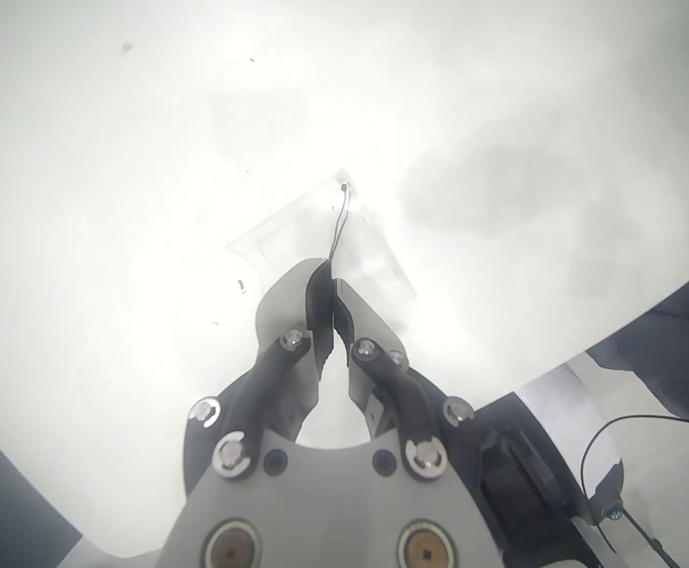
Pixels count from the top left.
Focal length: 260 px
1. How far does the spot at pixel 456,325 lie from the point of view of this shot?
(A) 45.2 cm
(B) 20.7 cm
B
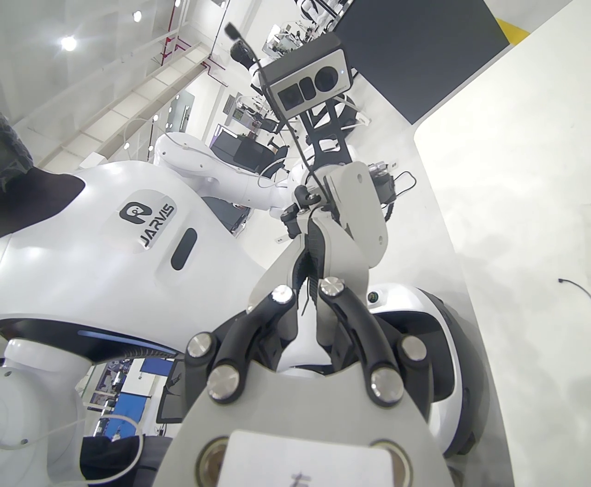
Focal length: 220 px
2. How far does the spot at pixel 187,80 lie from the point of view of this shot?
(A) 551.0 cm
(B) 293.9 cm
A
